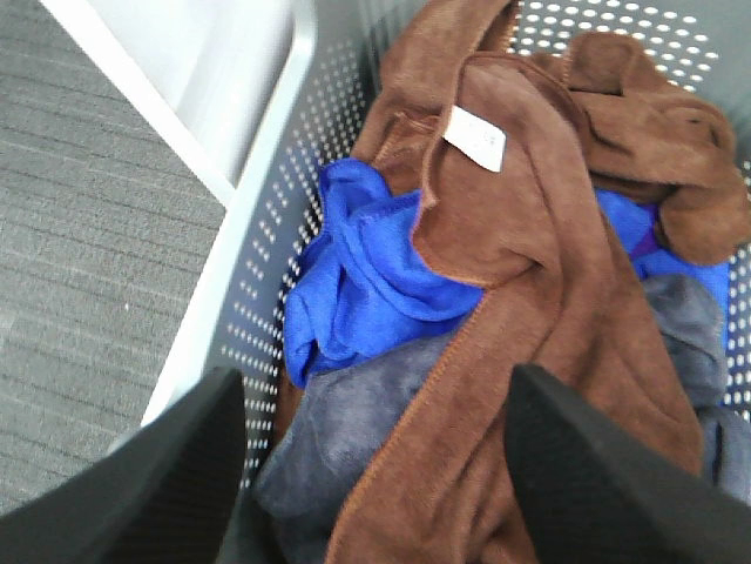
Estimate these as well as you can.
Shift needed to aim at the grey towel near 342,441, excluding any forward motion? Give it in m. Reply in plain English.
Adjust 0.014 metres left and 0.116 metres down.
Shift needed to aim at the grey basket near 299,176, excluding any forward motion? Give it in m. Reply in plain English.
Adjust 0.037 metres left and 0.001 metres up.
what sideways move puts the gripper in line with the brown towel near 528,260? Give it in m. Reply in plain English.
About 0.078 metres right.
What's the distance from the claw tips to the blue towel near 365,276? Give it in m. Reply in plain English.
Distance is 0.203 metres.
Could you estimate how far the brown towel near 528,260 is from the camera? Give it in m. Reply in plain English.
The depth is 0.283 metres.
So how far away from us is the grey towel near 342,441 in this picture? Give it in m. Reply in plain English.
The grey towel near 342,441 sits about 0.289 metres away.
